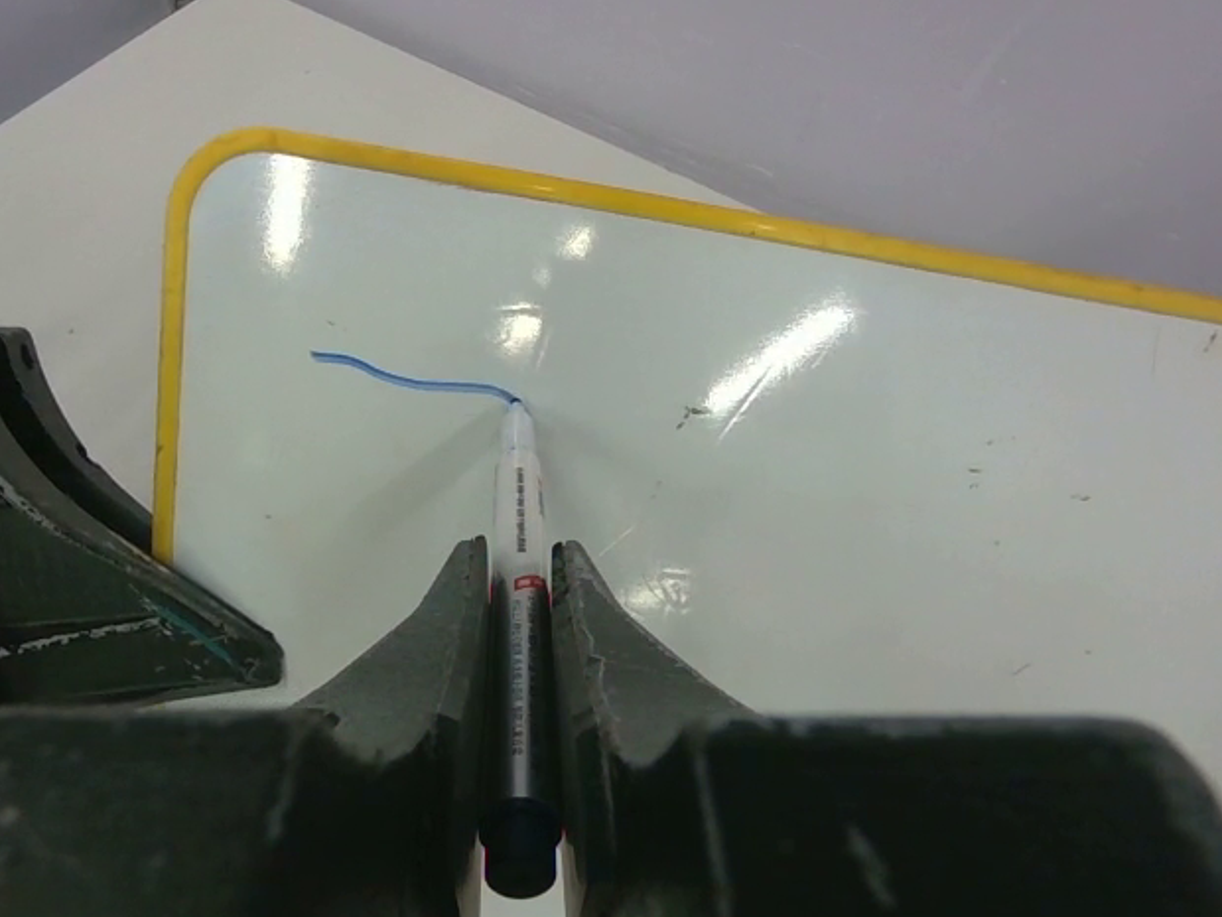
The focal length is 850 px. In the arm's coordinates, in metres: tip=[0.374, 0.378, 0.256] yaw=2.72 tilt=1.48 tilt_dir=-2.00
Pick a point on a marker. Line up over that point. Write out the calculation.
Marker: at (519, 576)
Where the gripper would land: (522, 556)
Error right in the image ≈ -0.002 m
Error up in the image ≈ -0.011 m
Image right, in the arm's axes = (cos(yaw), sin(yaw)) = (cos(2.72), sin(2.72)) = (-0.912, 0.409)
Image up, in the arm's axes = (-sin(yaw), cos(yaw)) = (-0.409, -0.912)
Move = error right * image right + error up * image up = -0.002 * (-0.912, 0.409) + (-0.011) * (-0.409, -0.912) = (0.006, 0.009) m
Target = tip + move = (0.374, 0.378) + (0.006, 0.009) = (0.380, 0.387) m
Length of the move = sqrt(0.006^2 + 0.009^2) = 0.011 m
Lined up before moving (within 0.02 m)? 0.011 < 0.02, so yes
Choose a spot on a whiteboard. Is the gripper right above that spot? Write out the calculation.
Whiteboard: at (883, 497)
Where the gripper would land: (522, 556)
Error right in the image ≈ 0.091 m
Error up in the image ≈ 0.040 m
Image right, in the arm's axes = (cos(yaw), sin(yaw)) = (cos(2.72), sin(2.72)) = (-0.912, 0.409)
Image up, in the arm's axes = (-sin(yaw), cos(yaw)) = (-0.409, -0.912)
Move = error right * image right + error up * image up = 0.091 * (-0.912, 0.409) + 0.040 * (-0.409, -0.912) = (-0.099, 0.001) m
Target = tip + move = (0.374, 0.378) + (-0.099, 0.001) = (0.275, 0.379) m
Length of the move = sqrt((-0.099)^2 + 0.001^2) = 0.099 m
Lined up (within 0.02 m)? 0.099 >= 0.02, so no
